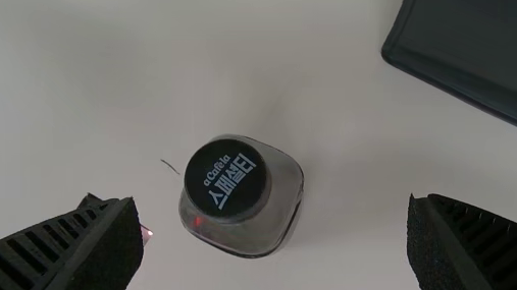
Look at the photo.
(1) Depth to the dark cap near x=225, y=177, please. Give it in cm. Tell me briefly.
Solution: That's 18.6 centimetres.
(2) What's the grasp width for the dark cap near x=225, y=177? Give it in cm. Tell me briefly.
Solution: roughly 3.8 centimetres
